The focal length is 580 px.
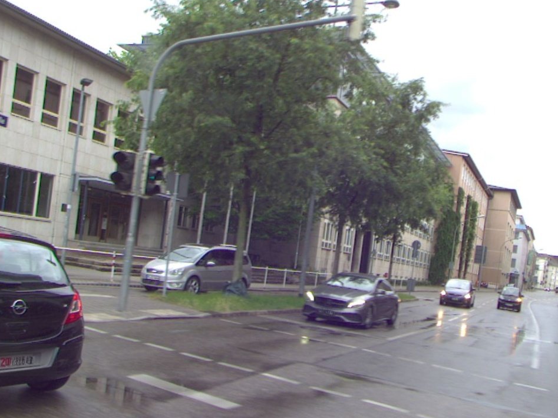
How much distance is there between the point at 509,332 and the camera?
69.6 ft

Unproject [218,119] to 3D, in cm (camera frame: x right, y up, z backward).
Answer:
(-138, 197, -1386)

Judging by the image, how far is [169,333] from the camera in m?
10.1

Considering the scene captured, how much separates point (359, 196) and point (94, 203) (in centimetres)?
1666

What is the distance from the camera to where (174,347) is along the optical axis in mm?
8700

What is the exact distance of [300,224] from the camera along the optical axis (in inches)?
1447

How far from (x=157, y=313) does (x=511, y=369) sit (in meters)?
7.31

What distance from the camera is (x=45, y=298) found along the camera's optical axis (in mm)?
4594

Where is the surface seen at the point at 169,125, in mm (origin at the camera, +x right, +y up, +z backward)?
(-2549, 1868, -14001)

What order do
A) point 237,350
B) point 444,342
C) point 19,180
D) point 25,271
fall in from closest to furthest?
1. point 25,271
2. point 237,350
3. point 444,342
4. point 19,180

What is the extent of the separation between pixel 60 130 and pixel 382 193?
16270mm

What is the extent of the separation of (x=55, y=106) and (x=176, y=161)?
20.4m

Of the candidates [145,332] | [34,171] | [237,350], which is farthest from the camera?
[34,171]

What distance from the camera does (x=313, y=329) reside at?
13570 millimetres

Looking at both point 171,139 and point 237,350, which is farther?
point 171,139

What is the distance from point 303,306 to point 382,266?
1537 inches

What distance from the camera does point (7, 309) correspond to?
430 cm

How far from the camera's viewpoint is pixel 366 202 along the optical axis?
22126 millimetres

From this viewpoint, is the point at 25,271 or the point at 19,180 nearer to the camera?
the point at 25,271

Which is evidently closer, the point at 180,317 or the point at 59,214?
the point at 180,317

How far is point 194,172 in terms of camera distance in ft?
51.8

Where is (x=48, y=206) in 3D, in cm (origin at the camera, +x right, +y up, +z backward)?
(-1192, 4, -3087)

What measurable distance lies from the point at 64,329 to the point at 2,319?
0.61 meters
